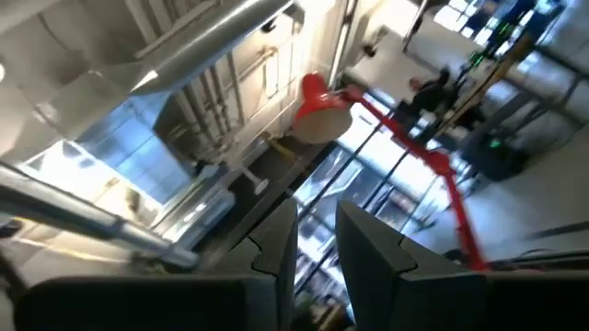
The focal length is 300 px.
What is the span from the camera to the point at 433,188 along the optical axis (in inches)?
155.17

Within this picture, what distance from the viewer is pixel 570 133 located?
2.406 m

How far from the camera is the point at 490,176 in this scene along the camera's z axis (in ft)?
9.554

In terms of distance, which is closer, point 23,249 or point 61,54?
point 61,54

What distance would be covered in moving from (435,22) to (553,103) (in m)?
1.565

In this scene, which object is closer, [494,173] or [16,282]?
[16,282]

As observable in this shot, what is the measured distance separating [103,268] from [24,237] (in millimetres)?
974

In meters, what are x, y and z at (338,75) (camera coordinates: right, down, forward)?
(0.606, -1.225, 4.065)

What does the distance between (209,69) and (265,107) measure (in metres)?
1.213

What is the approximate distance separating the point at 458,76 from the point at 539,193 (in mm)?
1516

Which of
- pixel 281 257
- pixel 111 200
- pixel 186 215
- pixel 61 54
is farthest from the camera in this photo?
pixel 186 215

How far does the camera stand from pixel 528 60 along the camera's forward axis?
9.130 ft

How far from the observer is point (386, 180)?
413.0 cm

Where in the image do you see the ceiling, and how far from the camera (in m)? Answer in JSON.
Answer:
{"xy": [391, 69], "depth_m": 3.988}

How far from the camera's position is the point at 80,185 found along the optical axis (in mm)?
2313

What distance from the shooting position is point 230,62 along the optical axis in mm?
2822

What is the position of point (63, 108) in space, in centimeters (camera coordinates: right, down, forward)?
(-132.2, -32.9, 170.7)

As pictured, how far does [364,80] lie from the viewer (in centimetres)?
407.5
